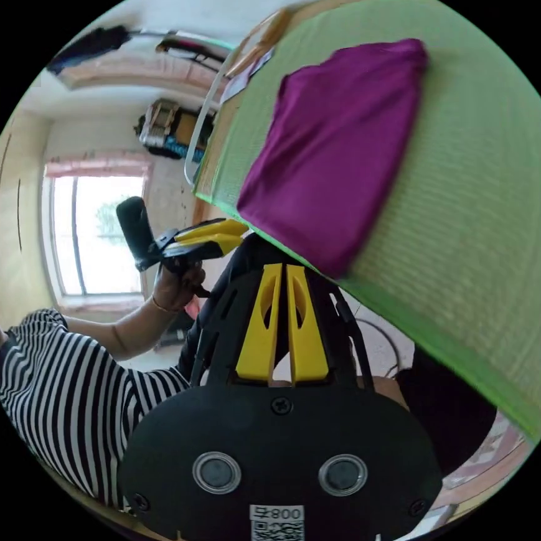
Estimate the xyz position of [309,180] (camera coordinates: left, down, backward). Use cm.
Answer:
(-6.1, -14.3, -25.4)

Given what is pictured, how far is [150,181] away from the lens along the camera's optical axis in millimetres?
2737

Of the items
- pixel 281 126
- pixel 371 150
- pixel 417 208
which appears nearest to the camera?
pixel 417 208

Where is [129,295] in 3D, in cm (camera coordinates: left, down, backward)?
(370.1, 62.8, -370.6)

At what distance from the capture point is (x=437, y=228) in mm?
117

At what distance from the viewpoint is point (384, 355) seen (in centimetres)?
81.4

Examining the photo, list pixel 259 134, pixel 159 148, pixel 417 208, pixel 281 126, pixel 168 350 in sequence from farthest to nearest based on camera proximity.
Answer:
1. pixel 168 350
2. pixel 159 148
3. pixel 259 134
4. pixel 281 126
5. pixel 417 208

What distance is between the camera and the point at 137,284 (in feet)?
12.464

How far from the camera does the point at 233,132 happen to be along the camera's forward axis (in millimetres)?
587

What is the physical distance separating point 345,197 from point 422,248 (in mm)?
118

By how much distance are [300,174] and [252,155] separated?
0.262 m

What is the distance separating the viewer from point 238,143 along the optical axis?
21.22 inches

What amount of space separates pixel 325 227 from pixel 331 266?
2.19 inches

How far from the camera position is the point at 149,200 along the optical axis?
9.655 ft

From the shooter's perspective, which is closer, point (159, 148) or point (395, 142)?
point (395, 142)

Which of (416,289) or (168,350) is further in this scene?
(168,350)

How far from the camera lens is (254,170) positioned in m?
0.343

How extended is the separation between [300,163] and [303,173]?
24 mm

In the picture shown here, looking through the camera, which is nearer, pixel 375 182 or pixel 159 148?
pixel 375 182

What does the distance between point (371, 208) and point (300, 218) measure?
11.6 cm

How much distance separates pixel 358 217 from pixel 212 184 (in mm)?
729

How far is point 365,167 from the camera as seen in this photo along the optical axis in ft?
0.590

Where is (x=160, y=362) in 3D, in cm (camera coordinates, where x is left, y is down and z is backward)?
(253.2, 206.5, -323.2)
